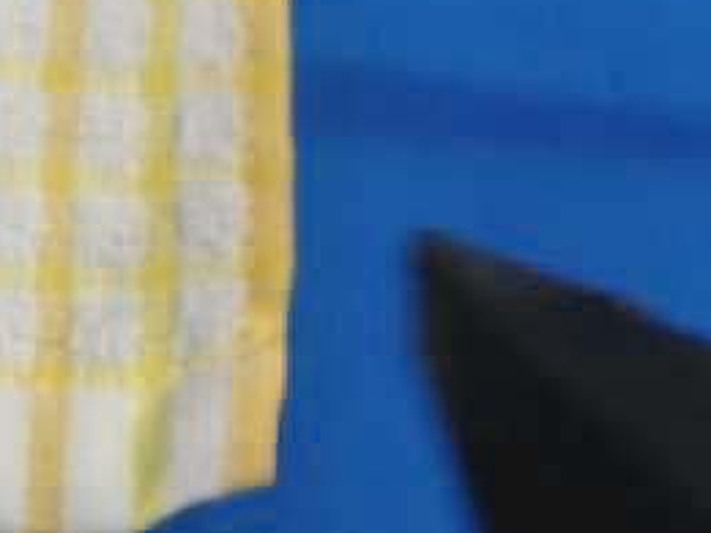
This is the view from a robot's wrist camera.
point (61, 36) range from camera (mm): 218
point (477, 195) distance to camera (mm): 239
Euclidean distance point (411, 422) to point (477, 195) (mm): 33
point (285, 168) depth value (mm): 223
